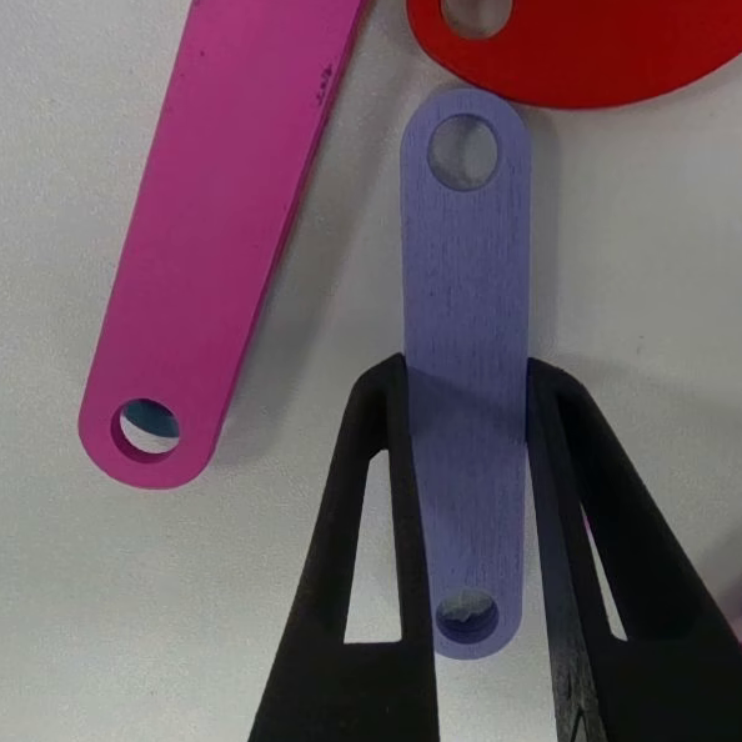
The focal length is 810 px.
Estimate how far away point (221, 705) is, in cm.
14.2
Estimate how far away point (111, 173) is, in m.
0.115
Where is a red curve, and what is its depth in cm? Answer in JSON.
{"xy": [605, 40], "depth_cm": 10.5}
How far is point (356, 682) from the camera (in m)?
0.073
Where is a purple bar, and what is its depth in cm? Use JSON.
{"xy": [467, 289], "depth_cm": 11.2}
